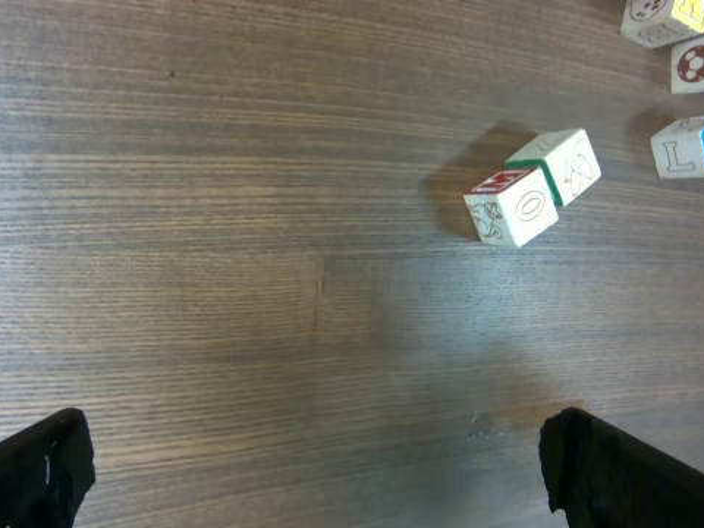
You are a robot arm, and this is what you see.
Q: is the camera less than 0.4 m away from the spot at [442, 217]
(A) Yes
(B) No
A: (A)
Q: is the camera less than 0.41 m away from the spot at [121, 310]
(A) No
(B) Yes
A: (B)
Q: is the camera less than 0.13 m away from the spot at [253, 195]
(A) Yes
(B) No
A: (B)
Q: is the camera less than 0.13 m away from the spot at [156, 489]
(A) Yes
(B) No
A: (B)
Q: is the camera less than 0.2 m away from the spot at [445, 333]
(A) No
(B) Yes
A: (A)
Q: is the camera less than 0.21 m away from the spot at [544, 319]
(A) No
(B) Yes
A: (A)
